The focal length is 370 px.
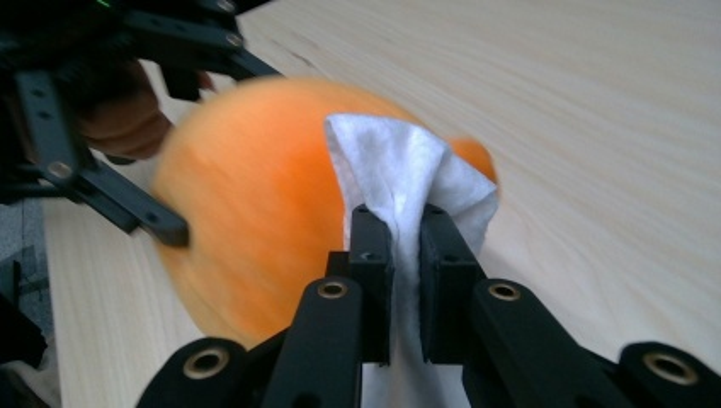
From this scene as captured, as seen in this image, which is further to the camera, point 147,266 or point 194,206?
point 147,266

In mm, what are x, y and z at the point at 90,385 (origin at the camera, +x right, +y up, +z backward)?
(-139, -94, -190)

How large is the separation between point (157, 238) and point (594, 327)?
0.632ft

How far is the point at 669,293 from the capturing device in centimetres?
17.3

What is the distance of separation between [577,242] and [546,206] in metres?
0.027

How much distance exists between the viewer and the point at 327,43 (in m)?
0.400

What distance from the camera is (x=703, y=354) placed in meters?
0.154

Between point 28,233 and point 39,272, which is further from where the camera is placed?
point 28,233

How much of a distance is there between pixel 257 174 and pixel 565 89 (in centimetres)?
27.0

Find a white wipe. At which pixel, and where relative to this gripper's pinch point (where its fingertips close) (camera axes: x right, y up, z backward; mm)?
(400, 160), offset (2, 18, 11)

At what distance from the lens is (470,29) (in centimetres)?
36.8

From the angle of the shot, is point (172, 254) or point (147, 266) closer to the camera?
point (172, 254)

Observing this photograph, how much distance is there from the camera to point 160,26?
165mm

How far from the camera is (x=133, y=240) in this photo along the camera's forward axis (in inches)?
9.98

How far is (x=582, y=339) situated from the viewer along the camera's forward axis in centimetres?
16.6

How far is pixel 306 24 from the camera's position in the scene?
0.442 meters

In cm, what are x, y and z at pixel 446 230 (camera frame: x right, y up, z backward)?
(2.0, -0.6, -8.7)

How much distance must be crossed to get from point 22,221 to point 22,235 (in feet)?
0.259
